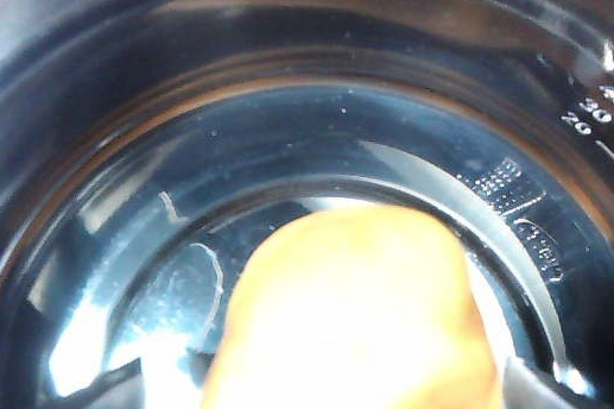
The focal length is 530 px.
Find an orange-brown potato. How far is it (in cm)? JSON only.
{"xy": [348, 376], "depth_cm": 9.2}
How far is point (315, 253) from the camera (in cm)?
9.9
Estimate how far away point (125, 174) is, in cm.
14.9
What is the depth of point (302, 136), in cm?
15.5
